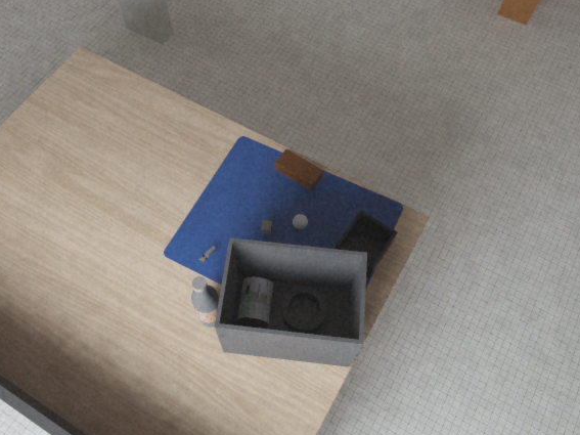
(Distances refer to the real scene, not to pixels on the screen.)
pixel (257, 313) to pixel (319, 153) straight line:
121 cm
deeper of pixel (31, 374) and the block seen at (299, 169):
the block seen at (299, 169)
the bin seen at (367, 240) depth from viewpoint:
141 cm
